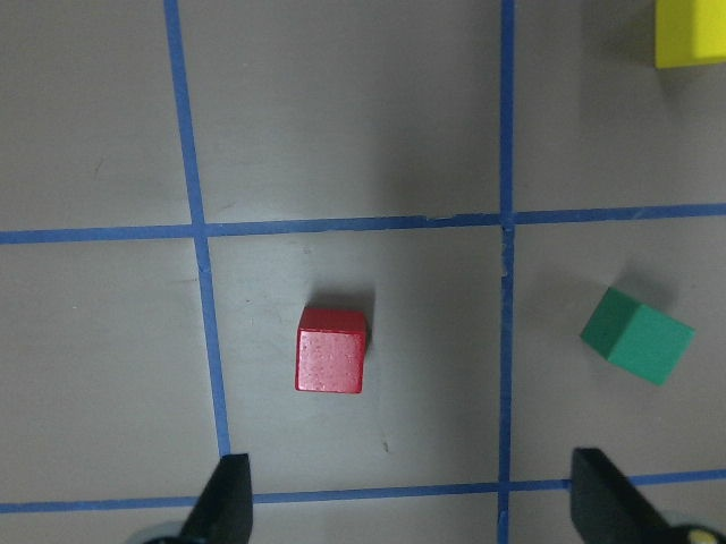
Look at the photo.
Operator: How far is the surface at x=580, y=279 located from the surface at x=666, y=110 (m)?
Robot: Looks like 0.141 m.
Operator: What's the distance from my viewpoint to the surface at x=141, y=90 (m)?
Robot: It's about 0.380 m away.
Operator: Is the surface at x=326, y=45 farther from the camera than the surface at x=133, y=449, or is it the other way around?
Robot: the surface at x=133, y=449
